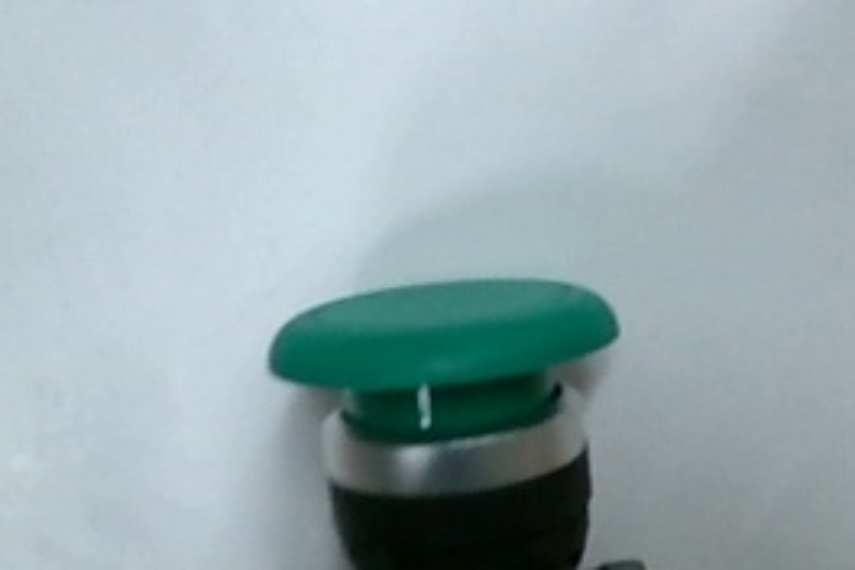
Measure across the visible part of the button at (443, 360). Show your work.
Real span ~ 3.8 cm
Endpoints: (280, 375), (603, 347)
Span in the image = sqrt((603 - 280)**2 + (375 - 347)**2) = 324 px
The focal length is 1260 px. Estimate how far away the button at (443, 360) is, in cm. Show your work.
Depth = focal length * real span / span in the image = 1260 * 3.8 / 324 = 14.8 cm
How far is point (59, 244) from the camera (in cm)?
18.7
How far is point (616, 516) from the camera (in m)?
0.20
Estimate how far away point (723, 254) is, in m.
0.19
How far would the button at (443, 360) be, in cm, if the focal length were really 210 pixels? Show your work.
Depth = focal length * real span / span in the image = 210 * 3.8 / 324 = 2.5 cm
